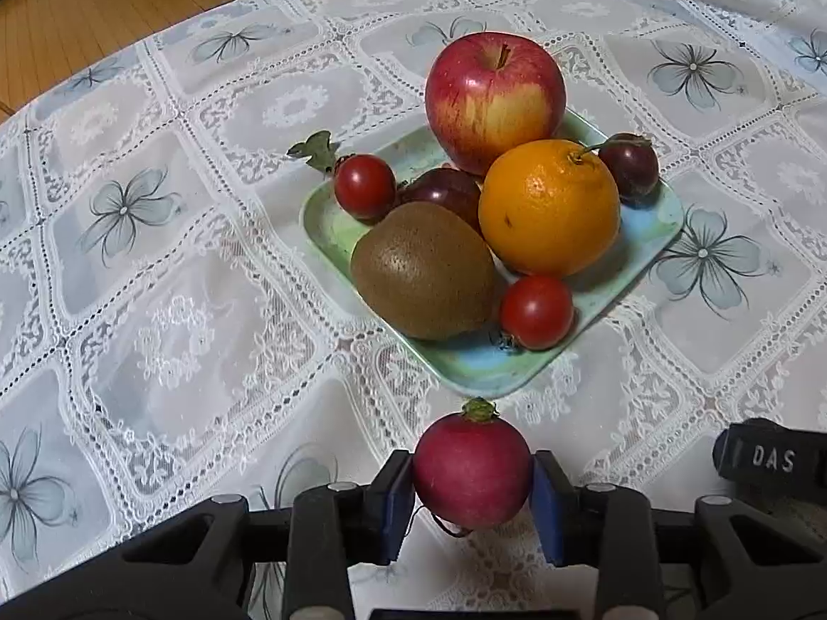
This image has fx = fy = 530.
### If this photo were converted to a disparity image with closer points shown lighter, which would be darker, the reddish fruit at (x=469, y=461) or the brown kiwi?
the brown kiwi

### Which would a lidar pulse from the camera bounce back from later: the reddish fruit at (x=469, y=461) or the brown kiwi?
the brown kiwi

